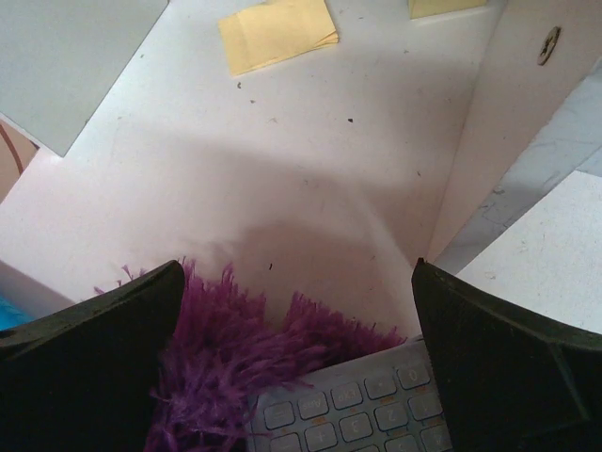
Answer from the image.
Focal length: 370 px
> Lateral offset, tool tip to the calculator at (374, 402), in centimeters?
Right: 2.8 centimeters
